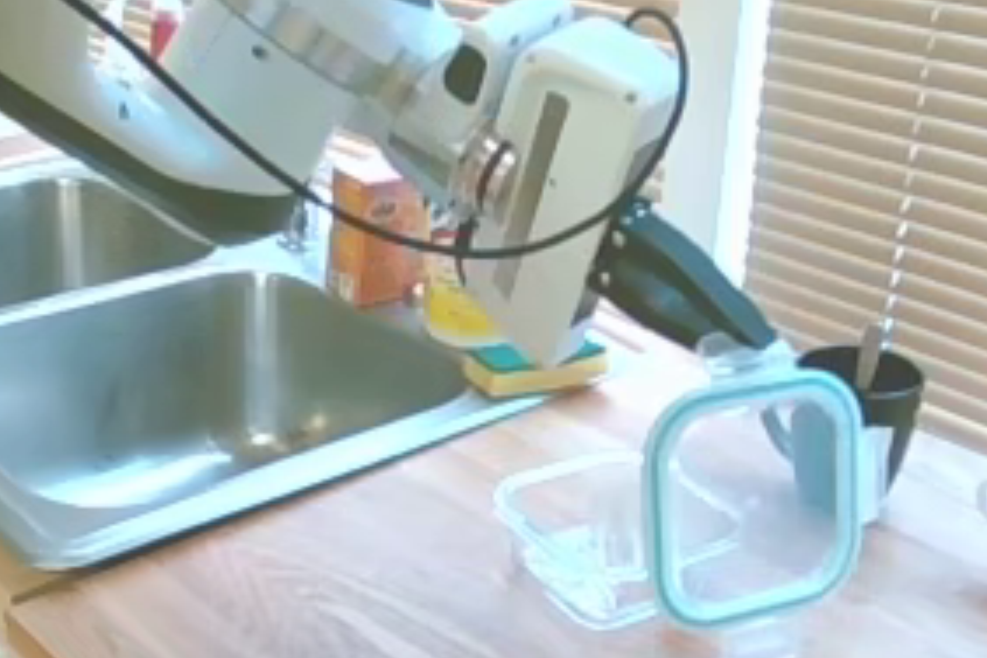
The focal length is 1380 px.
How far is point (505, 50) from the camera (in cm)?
66.3
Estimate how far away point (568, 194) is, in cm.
70.1
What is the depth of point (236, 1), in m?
0.654
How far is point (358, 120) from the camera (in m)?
0.756
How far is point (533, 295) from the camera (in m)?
0.763
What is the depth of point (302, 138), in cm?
68.1
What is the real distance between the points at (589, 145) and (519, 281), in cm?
11.0
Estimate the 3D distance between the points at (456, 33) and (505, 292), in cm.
14.3
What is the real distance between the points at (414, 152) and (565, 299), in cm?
11.2
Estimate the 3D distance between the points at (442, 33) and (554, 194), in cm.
10.5
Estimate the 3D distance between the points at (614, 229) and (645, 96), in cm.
8.1
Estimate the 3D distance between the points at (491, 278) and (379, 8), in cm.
17.5
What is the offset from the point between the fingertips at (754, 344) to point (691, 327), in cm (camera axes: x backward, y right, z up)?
-0.8, -3.0, 1.0
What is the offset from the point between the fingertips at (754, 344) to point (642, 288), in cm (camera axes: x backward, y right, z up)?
-1.8, -5.3, 3.1
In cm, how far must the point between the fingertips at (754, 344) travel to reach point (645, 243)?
7.5
